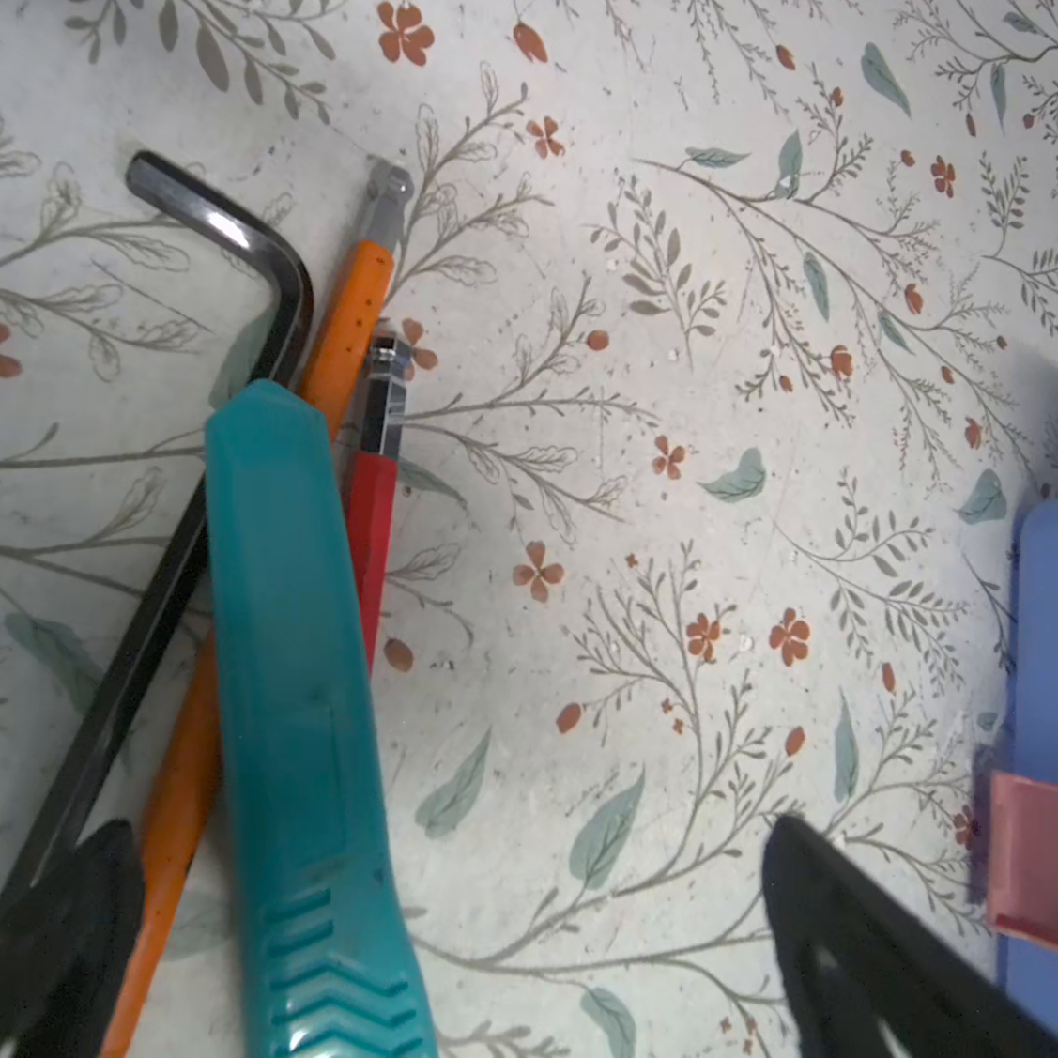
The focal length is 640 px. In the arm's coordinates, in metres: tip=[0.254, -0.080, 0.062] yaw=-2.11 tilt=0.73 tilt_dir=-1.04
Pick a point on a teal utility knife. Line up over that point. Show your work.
Teal utility knife: pixel (290, 634)
Where the gripper would land: (381, 802)
Gap right in the picture ≈ -0.019 m
Gap up in the picture ≈ 0.030 m
Picture right, in the arm's axes = (cos(yaw), sin(yaw)) = (cos(-2.11), sin(-2.11)) = (-0.513, -0.858)
Picture up, in the arm's axes = (-sin(yaw), cos(yaw)) = (0.858, -0.513)
Move = gap right * picture right + gap up * picture up = -0.019 * (-0.513, -0.858) + 0.030 * (0.858, -0.513) = (0.035, 0.001) m
Target = tip + move = (0.254, -0.080) + (0.035, 0.001) = (0.289, -0.079) m
Length of the move = sqrt(0.035^2 + 0.001^2) = 0.035 m
Already lined up (within 0.02 m)? 0.035 >= 0.02, so no
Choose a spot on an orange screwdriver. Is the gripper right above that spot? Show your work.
Orange screwdriver: pixel (353, 313)
Where the gripper would land: (381, 802)
Gap right in the picture ≈ -0.005 m
Gap up in the picture ≈ 0.096 m
Picture right, in the arm's axes = (cos(yaw), sin(yaw)) = (cos(-2.11), sin(-2.11)) = (-0.513, -0.858)
Picture up, in the arm's axes = (-sin(yaw), cos(yaw)) = (0.858, -0.513)
Move = gap right * picture right + gap up * picture up = -0.005 * (-0.513, -0.858) + 0.096 * (0.858, -0.513) = (0.085, -0.045) m
Target = tip + move = (0.254, -0.080) + (0.085, -0.045) = (0.339, -0.125) m
Length of the move = sqrt(0.085^2 + (-0.045)^2) = 0.096 m
Lined up (within 0.02 m)? 0.096 >= 0.02, so no
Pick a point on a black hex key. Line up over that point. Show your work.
Black hex key: pixel (250, 253)
Where the gripper would land: (381, 802)
Gap right in the picture ≈ -0.027 m
Gap up in the picture ≈ 0.107 m
Picture right, in the arm's axes = (cos(yaw), sin(yaw)) = (cos(-2.11), sin(-2.11)) = (-0.513, -0.858)
Picture up, in the arm's axes = (-sin(yaw), cos(yaw)) = (0.858, -0.513)
Move = gap right * picture right + gap up * picture up = -0.027 * (-0.513, -0.858) + 0.107 * (0.858, -0.513) = (0.106, -0.032) m
Target = tip + move = (0.254, -0.080) + (0.106, -0.032) = (0.360, -0.112) m
Length of the move = sqrt(0.106^2 + (-0.032)^2) = 0.111 m
Already lined up (within 0.02 m)? 0.111 >= 0.02, so no
